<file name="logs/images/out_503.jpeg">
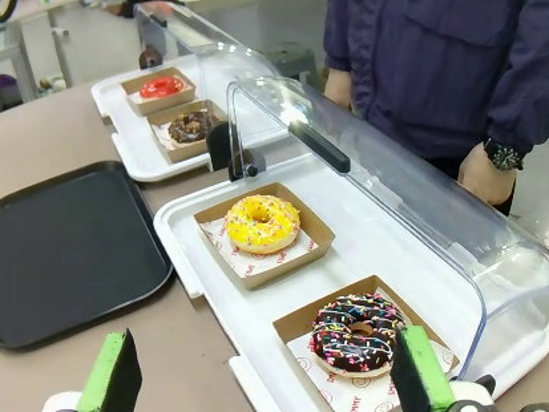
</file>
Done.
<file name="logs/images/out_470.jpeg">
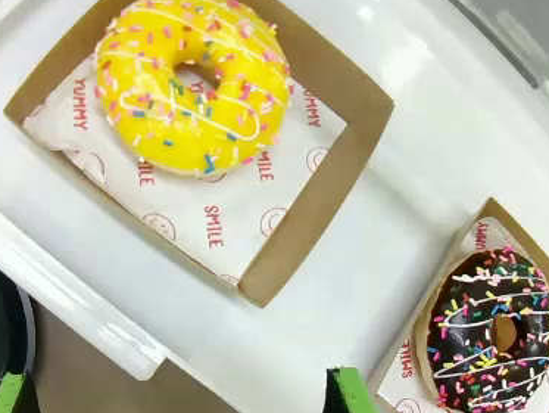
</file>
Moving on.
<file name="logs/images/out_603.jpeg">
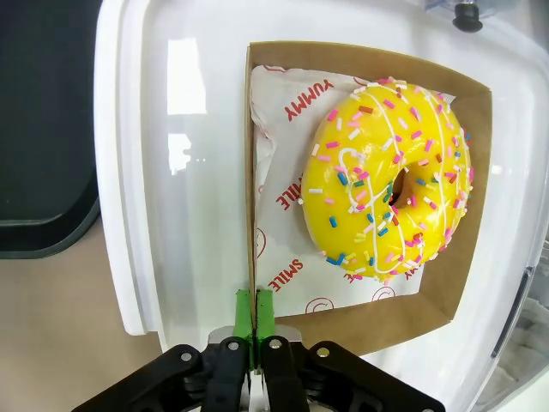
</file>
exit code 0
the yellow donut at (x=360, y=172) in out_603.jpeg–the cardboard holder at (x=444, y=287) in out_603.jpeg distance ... 11.3 cm
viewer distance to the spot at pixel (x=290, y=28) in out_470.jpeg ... 25.5 cm
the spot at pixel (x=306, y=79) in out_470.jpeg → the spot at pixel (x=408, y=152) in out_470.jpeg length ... 6.4 cm
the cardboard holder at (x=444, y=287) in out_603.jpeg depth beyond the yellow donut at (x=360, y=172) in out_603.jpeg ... 5.7 cm
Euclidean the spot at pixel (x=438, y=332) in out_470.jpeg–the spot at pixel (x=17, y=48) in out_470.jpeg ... 25.5 cm
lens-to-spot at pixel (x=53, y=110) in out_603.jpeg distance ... 13.3 cm
